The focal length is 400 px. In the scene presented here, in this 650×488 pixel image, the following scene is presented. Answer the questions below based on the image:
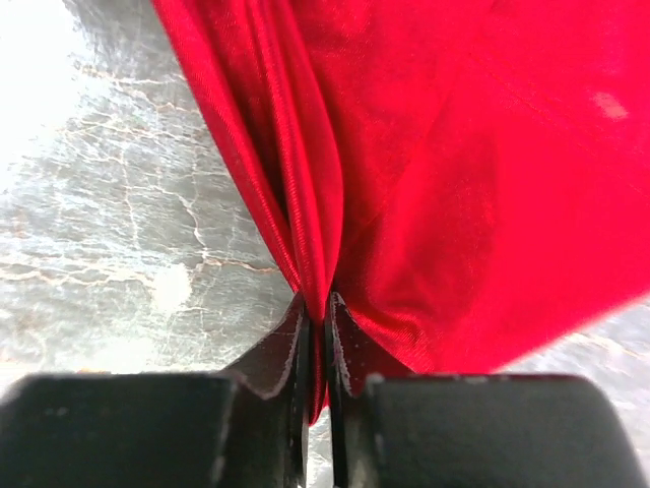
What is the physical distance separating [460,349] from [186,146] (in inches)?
5.42

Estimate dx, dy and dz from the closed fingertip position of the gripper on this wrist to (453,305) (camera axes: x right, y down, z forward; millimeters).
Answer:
(56, 4, 16)

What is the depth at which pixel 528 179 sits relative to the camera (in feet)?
0.502

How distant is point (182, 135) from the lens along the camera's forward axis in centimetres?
11.9

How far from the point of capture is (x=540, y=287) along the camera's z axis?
17.5 cm

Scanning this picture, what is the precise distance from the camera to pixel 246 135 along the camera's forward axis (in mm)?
119

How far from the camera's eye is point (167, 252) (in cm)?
13.3

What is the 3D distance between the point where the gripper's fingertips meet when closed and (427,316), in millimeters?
47

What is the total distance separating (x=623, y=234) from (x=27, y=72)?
223 millimetres

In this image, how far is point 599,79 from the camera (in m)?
0.141

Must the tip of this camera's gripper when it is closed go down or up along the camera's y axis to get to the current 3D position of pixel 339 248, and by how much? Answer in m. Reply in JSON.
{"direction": "up", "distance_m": 0.019}

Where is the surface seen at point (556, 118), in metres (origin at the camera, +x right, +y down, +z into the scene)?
(0.086, -0.047, 0.145)

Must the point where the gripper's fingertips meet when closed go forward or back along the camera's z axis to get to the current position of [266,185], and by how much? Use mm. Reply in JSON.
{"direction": "back", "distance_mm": 23}

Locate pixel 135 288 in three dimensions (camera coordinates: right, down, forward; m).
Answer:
(-0.064, 0.015, 0.135)

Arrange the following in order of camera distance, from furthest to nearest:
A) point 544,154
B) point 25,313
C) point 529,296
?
point 529,296 → point 544,154 → point 25,313

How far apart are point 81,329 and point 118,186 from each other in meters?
0.054

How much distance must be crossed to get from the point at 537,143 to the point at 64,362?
19.1 cm

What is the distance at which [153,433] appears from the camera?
0.031m

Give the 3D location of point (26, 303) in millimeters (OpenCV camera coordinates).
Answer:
(-97, 19, 128)

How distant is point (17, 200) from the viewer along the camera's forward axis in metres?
0.115

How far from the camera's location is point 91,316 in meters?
0.136

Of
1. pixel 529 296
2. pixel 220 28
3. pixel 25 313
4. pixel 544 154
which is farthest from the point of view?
pixel 529 296

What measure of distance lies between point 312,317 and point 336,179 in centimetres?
4.6

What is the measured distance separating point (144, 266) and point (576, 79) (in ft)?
0.539

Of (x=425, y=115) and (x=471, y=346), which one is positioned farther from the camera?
(x=471, y=346)

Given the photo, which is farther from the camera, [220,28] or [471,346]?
[471,346]
